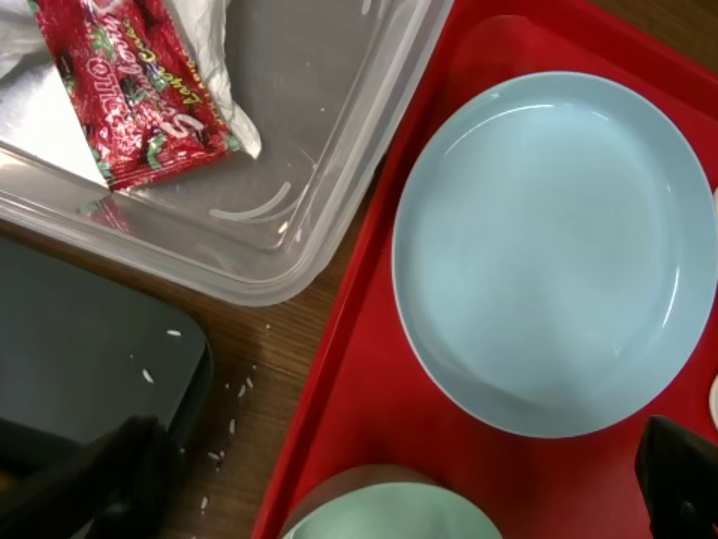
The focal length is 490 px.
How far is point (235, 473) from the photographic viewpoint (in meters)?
0.244

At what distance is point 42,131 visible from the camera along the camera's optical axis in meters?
0.219

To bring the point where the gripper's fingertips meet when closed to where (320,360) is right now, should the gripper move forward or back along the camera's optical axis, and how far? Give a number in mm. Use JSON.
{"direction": "forward", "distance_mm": 142}

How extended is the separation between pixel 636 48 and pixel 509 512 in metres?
0.264

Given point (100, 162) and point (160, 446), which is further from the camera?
point (100, 162)

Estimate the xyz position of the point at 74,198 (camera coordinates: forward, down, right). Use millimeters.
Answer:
(223, -31, -123)

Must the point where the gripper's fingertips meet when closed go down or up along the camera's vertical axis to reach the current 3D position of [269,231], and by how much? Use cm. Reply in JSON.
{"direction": "up", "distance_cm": 5.2}

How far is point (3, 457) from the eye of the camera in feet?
0.751

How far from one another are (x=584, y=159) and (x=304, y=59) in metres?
0.154

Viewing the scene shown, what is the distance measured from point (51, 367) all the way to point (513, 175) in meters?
0.238

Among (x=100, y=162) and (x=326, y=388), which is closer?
(x=100, y=162)

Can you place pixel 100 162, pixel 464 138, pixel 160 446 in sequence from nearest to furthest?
pixel 160 446 < pixel 100 162 < pixel 464 138

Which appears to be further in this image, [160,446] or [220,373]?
[220,373]

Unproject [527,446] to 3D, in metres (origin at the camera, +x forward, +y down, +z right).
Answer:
(0.264, 0.100, 0.095)

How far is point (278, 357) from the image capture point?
244mm

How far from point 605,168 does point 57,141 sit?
0.266 metres

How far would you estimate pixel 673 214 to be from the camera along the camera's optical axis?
0.255 meters

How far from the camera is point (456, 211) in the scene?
0.247 meters

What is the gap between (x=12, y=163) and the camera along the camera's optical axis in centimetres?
21.9

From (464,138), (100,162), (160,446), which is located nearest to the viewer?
(160,446)

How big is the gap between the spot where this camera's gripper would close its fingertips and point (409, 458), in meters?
0.174

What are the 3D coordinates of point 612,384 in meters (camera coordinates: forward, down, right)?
(0.262, 0.065, 0.144)

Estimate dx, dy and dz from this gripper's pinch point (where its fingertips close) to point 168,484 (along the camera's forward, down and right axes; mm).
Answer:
(5, 9, -46)

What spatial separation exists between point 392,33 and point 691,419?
0.280 meters

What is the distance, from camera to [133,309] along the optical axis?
23.2cm

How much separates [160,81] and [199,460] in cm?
17.3

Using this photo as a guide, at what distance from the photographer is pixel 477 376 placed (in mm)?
254
